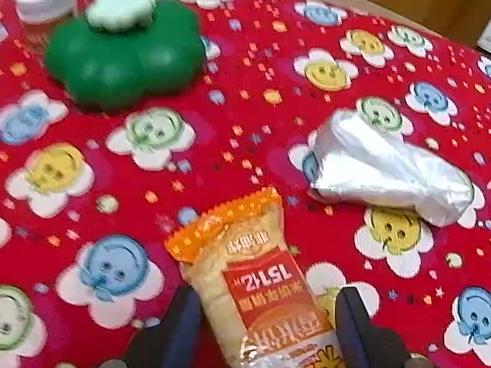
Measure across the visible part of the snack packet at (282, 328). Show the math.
True size ≈ 3.5 cm
Edge pixels: (221, 351), (327, 313)
Size in the image = √((327 − 221)² + (351 − 313)²) = 113 px
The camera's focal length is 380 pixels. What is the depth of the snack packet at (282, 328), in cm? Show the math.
Depth = focal length × true size / size in the image = 380 × 3.5 / 113 = 11.8 cm
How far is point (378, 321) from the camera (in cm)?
14.3
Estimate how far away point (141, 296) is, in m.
0.133
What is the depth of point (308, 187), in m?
0.173
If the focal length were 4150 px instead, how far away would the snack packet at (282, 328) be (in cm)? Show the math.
Depth = focal length × true size / size in the image = 4150 × 3.5 / 113 = 128.5 cm
